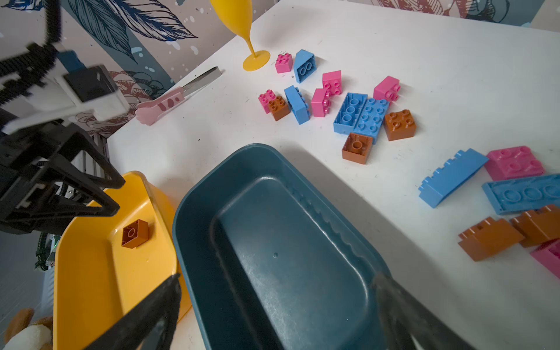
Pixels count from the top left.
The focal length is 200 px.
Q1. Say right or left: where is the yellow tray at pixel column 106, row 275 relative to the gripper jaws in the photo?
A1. Left.

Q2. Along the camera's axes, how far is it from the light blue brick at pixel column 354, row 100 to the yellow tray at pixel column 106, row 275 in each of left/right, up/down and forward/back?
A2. Left by 16 inches, then down by 10 inches, then forward by 0 inches.

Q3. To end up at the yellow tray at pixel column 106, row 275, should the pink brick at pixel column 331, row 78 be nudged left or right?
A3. Left.

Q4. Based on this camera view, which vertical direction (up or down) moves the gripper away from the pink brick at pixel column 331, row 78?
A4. Down.

